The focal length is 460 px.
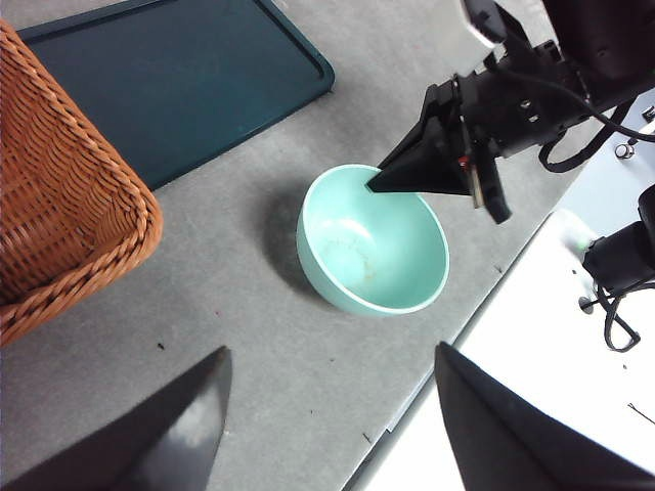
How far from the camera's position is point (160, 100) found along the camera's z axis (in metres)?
0.386

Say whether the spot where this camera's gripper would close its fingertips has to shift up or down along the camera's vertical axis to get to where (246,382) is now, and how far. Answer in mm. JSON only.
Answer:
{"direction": "down", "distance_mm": 64}

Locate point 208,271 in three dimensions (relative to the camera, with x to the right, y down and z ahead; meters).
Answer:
(-0.094, 0.019, 0.344)

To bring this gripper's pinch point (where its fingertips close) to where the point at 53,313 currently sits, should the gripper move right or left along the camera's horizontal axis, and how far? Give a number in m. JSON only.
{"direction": "left", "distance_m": 0.147}

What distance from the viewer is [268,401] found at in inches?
12.66

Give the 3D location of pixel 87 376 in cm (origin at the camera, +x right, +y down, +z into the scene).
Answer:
(-15.1, 8.0, 28.6)

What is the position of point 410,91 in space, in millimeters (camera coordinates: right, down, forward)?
(85, -175, 527)

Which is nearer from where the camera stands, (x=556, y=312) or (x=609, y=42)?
(x=609, y=42)

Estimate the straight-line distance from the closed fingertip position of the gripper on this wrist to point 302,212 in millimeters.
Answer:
210

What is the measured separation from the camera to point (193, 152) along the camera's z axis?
0.376 m

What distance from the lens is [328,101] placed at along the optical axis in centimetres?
46.8

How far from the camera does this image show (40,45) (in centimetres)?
36.3

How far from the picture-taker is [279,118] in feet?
1.409

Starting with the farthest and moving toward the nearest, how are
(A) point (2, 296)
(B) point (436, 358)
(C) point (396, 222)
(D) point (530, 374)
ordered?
(D) point (530, 374), (C) point (396, 222), (A) point (2, 296), (B) point (436, 358)

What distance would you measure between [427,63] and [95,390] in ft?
1.595

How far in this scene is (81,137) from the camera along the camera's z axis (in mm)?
283

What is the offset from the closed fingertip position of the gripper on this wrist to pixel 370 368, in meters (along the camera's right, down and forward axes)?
(0.027, 0.066, 0.238)

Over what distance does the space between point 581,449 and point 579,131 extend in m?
0.658

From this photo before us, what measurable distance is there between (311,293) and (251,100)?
18.8 centimetres

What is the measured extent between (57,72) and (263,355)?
26.9 cm

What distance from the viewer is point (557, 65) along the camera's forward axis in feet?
0.906

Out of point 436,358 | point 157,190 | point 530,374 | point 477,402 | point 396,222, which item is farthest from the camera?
point 530,374

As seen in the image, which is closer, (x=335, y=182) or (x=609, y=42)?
(x=609, y=42)

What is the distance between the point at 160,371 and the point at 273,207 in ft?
0.514

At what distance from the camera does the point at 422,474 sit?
0.340 metres

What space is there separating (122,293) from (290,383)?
131 mm

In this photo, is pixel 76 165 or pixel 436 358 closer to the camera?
pixel 436 358
